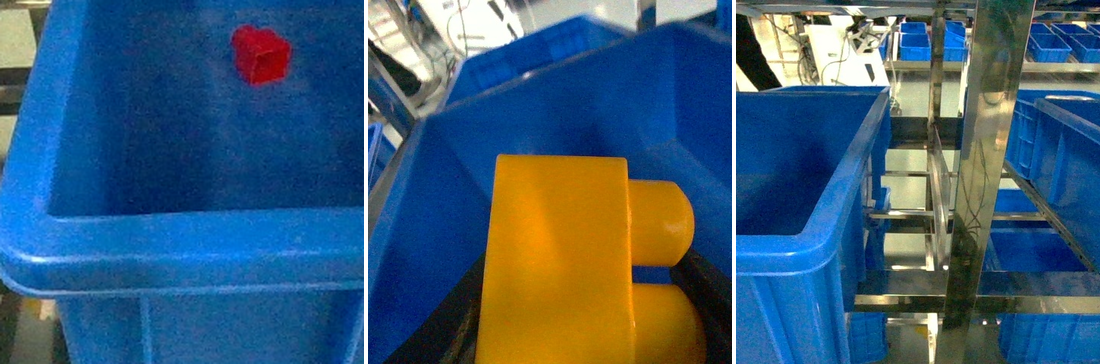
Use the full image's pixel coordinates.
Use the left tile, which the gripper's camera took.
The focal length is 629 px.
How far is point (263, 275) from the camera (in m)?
0.162
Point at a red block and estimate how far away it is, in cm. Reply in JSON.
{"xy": [259, 55], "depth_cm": 52.2}
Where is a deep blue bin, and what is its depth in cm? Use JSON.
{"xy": [203, 240], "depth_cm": 16.5}
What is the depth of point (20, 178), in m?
0.192
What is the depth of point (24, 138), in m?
0.211
